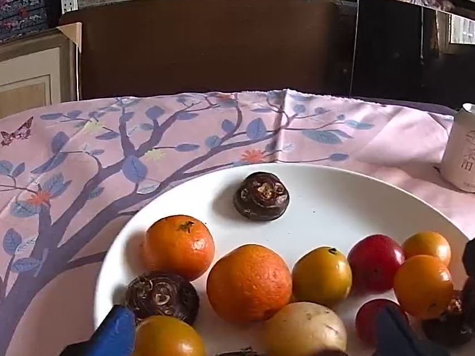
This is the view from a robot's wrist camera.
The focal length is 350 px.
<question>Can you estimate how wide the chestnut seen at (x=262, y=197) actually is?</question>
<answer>Maybe 41 millimetres.</answer>
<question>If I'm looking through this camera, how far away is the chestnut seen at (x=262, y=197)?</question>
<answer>266 millimetres, roughly.</answer>
